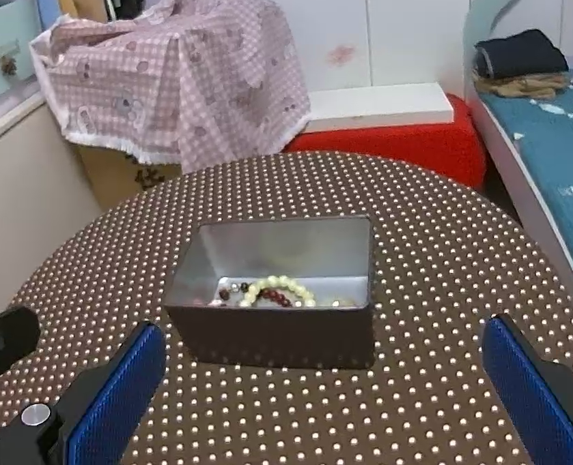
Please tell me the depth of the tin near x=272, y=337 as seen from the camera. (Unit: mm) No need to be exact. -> Approx. 282 mm
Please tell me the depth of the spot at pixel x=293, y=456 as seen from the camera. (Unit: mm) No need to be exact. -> Approx. 249 mm
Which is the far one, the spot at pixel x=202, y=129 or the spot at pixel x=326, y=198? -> The spot at pixel x=202, y=129
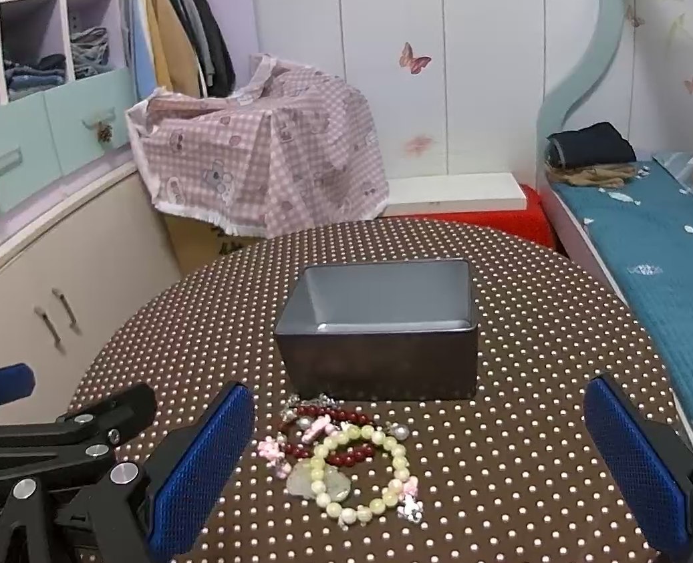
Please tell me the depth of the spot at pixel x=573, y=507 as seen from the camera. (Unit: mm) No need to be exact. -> Approx. 196 mm
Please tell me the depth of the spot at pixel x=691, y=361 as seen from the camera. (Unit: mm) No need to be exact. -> Approx. 560 mm
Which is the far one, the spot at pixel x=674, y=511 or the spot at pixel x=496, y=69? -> The spot at pixel x=496, y=69
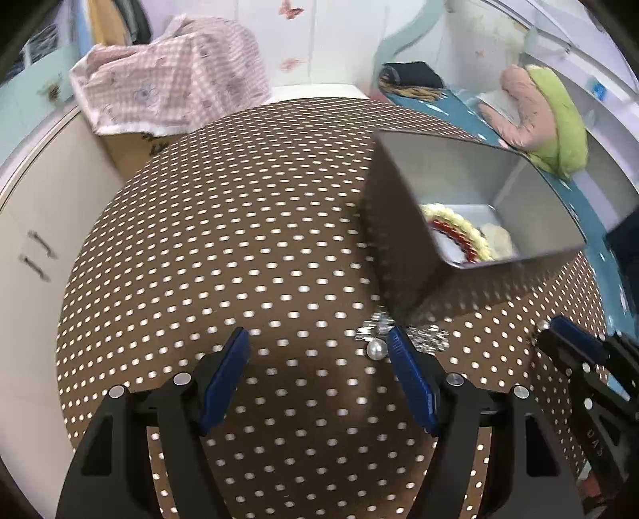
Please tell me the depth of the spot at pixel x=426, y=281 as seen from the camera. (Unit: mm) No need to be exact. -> Approx. 93 mm
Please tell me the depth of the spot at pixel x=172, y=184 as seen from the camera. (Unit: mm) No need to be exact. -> Approx. 197 mm
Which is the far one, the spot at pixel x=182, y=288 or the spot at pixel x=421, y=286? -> The spot at pixel x=182, y=288
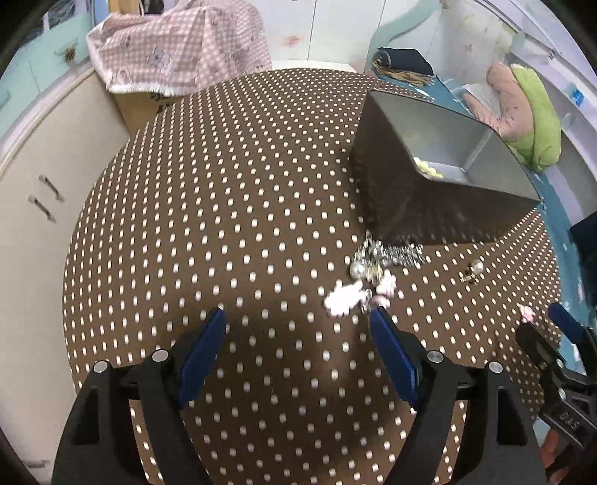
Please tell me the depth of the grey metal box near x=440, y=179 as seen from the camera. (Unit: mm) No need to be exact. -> Approx. 92 mm
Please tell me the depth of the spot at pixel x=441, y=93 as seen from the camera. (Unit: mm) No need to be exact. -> Approx. 987 mm
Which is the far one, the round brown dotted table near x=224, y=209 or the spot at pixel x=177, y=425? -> The round brown dotted table near x=224, y=209
